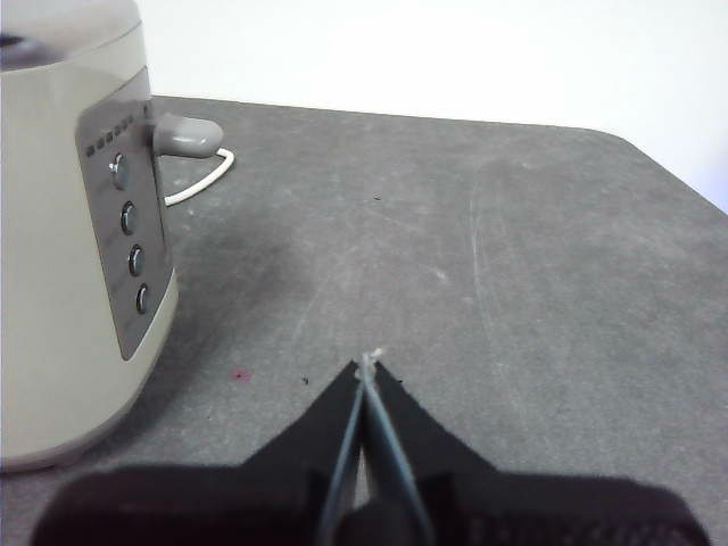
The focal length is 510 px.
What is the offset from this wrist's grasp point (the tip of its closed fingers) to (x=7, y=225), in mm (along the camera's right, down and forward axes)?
(-118, -41, 32)

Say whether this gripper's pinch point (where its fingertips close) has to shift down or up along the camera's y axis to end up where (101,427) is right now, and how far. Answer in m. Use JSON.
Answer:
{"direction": "down", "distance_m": 0.043}

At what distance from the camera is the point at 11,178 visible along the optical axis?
0.160m

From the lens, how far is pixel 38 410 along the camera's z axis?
203 millimetres

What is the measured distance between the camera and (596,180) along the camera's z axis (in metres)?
0.602

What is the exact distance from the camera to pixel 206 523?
5.3 cm

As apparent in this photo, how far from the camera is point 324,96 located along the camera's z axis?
0.738m

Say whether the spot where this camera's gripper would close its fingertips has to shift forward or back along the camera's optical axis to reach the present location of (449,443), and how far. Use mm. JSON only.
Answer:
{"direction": "back", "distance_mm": 45}

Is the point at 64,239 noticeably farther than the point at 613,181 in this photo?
No

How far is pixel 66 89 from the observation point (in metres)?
0.167

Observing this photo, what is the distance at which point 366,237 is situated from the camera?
0.442m

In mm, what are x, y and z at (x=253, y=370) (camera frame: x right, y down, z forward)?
(-70, 58, 299)

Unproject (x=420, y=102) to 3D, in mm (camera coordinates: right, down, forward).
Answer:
(69, -245, 747)

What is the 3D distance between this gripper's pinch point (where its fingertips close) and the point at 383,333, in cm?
20.4

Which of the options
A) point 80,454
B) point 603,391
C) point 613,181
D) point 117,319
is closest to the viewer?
point 117,319

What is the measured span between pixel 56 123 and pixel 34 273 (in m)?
0.052

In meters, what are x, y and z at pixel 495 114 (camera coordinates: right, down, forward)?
(0.180, -0.231, 0.756)

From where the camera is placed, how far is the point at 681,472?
26.6 cm

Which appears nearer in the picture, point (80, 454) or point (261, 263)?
point (80, 454)

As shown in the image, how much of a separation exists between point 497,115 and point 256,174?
40.0 cm

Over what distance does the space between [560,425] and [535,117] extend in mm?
582

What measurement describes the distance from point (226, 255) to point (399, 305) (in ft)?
0.465

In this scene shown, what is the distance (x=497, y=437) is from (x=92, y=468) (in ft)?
0.656

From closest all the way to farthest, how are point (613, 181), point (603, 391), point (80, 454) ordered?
1. point (80, 454)
2. point (603, 391)
3. point (613, 181)

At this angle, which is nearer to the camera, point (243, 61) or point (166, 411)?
point (166, 411)

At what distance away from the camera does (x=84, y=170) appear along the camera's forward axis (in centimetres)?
18.2

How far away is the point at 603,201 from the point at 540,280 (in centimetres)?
19.9
